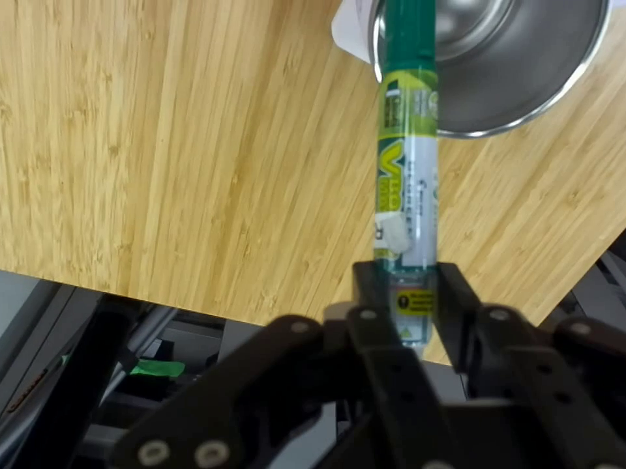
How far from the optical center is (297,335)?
0.379 ft

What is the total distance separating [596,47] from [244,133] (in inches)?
8.40

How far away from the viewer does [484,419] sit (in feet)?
0.300

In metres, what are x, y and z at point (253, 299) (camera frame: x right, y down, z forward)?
(-0.053, 0.059, 0.428)

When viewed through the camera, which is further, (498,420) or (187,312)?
(187,312)

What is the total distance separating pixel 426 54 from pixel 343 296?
28.4cm

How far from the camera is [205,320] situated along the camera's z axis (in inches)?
42.62

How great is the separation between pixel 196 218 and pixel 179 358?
77.7 cm

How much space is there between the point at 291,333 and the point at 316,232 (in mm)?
265

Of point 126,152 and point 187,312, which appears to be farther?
point 187,312

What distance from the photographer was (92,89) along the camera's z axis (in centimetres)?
31.4

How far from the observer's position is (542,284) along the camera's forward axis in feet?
1.360

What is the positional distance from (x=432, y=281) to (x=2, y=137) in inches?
12.71

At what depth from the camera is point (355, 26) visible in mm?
276

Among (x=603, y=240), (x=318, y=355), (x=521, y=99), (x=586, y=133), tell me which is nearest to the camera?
(x=318, y=355)

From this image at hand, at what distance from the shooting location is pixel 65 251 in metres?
0.399

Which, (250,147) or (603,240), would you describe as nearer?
(250,147)

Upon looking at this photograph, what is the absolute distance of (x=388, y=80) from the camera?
16.7 cm

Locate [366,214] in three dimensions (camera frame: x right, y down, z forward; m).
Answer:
(0.041, -0.015, 0.368)

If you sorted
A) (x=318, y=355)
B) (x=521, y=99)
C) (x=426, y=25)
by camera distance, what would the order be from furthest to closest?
1. (x=521, y=99)
2. (x=426, y=25)
3. (x=318, y=355)

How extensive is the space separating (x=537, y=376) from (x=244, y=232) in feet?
1.001

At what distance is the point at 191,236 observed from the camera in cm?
38.5

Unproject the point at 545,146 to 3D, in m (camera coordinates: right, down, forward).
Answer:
(0.162, -0.061, 0.331)
